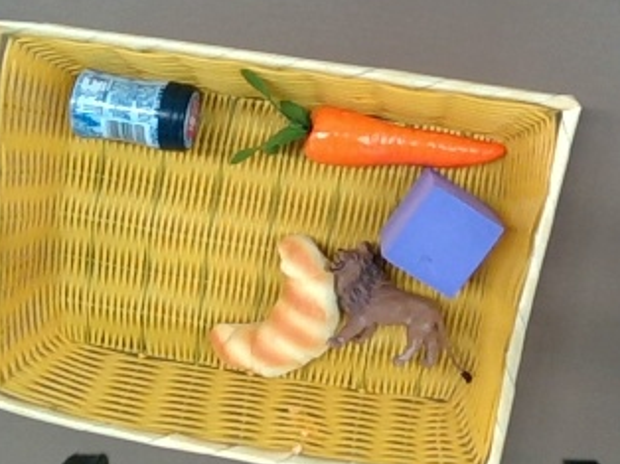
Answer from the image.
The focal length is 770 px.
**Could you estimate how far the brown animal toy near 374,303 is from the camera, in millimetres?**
571 millimetres or so.

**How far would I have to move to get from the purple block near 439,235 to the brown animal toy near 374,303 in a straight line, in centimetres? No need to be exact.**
About 8 centimetres.

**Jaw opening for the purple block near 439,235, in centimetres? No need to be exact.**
About 7 centimetres across.

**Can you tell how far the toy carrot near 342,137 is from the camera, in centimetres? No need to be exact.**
About 53 centimetres.

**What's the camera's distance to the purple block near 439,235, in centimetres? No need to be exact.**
The depth is 53 centimetres.

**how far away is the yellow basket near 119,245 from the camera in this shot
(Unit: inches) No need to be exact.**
23 inches or so.

